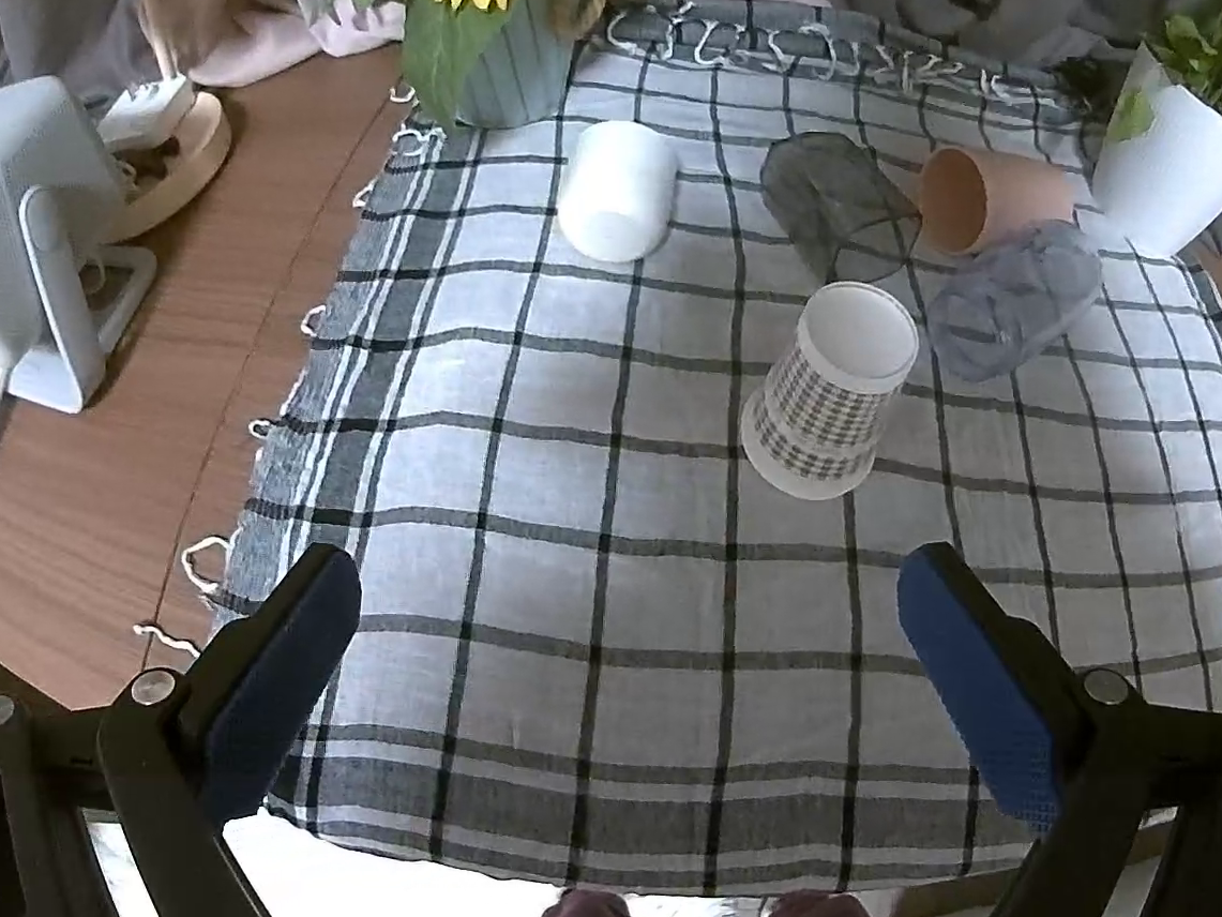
If a robot asked for the leftmost of the houndstooth paper cup @ (830,402) and the sunflower vase picked the houndstooth paper cup @ (830,402), did it make a mistake?
=> yes
If the houndstooth paper cup @ (830,402) were in the middle of the frame, which direction, left or right, would the camera turn to put the sunflower vase there instead?
=> left
